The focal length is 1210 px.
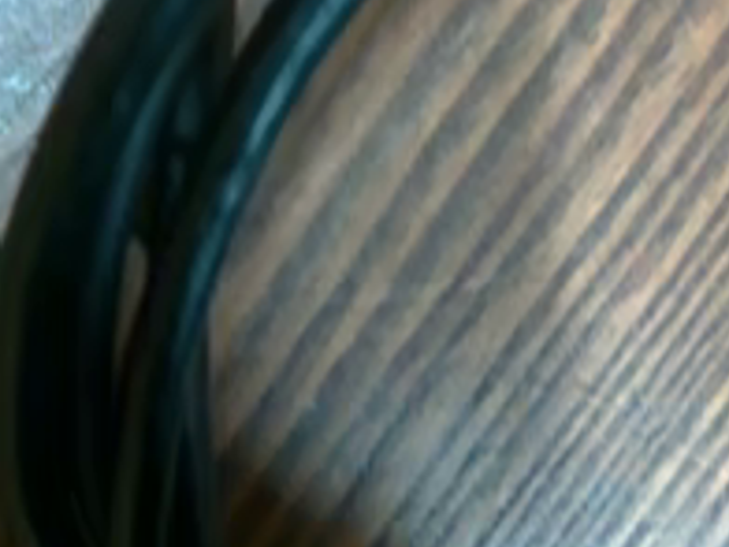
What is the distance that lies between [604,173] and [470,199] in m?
0.01

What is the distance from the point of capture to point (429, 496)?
110 mm

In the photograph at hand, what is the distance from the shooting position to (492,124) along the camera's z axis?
11.0cm

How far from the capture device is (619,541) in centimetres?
11.4

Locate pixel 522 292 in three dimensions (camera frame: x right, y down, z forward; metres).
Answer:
(0.014, 0.002, 0.111)

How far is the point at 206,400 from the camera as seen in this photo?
0.323ft

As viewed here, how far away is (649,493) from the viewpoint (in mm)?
114

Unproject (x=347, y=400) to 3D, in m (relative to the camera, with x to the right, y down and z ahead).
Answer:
(-0.001, 0.011, 0.108)

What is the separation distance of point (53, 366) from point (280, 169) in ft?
0.09

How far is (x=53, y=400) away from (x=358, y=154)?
0.112ft

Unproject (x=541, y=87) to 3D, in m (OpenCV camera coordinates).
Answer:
(0.016, -0.017, 0.111)

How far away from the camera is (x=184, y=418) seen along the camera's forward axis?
9.6cm

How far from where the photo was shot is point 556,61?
0.11m

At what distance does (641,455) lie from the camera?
114 mm

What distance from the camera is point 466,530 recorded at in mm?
111

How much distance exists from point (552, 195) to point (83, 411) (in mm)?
46

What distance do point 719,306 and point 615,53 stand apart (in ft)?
0.08
